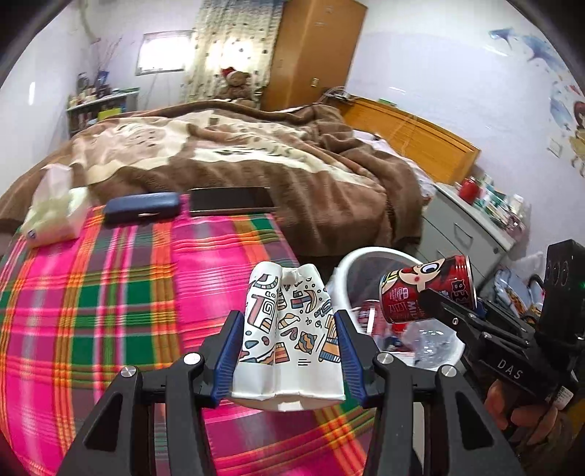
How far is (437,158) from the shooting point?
3.196ft

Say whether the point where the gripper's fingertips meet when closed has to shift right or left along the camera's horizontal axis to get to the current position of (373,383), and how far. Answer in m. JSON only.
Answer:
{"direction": "right", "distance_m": 0.029}

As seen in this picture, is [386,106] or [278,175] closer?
[278,175]

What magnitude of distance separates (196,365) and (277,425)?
143mm

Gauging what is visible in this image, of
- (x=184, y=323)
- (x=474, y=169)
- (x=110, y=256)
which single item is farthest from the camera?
(x=474, y=169)

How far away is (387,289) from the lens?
0.609 feet

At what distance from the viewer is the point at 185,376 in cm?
6.3

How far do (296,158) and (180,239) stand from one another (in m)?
0.566

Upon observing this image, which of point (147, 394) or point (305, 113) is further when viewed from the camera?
point (305, 113)

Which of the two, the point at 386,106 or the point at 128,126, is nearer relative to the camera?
the point at 128,126

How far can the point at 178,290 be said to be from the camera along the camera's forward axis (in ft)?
0.779

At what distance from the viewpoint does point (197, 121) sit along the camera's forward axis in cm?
106.8

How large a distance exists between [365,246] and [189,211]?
0.621 metres

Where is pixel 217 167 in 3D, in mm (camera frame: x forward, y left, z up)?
(550, 194, 241)

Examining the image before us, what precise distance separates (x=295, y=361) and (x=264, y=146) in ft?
2.797

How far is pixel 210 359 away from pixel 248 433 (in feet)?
0.441

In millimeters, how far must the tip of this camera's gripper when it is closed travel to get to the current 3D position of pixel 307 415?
118

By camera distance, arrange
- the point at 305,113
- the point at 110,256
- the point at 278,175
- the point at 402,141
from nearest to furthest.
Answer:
the point at 110,256 < the point at 278,175 < the point at 402,141 < the point at 305,113

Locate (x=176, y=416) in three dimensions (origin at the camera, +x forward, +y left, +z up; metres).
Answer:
(0.045, 0.031, -0.044)

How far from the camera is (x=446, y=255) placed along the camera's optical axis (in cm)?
74.3

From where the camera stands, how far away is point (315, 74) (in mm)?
1473

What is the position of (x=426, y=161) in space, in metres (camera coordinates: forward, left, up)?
(1.038, -0.785, 0.550)

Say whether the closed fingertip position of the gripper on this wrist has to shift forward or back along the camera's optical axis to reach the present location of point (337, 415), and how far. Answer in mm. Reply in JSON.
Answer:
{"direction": "forward", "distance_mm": 42}

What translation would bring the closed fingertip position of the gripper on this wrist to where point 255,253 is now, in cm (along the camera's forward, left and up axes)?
(18.1, 4.8, 4.0)

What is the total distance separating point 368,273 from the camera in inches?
15.75

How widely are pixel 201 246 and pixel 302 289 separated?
0.729ft

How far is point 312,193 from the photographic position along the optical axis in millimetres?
660
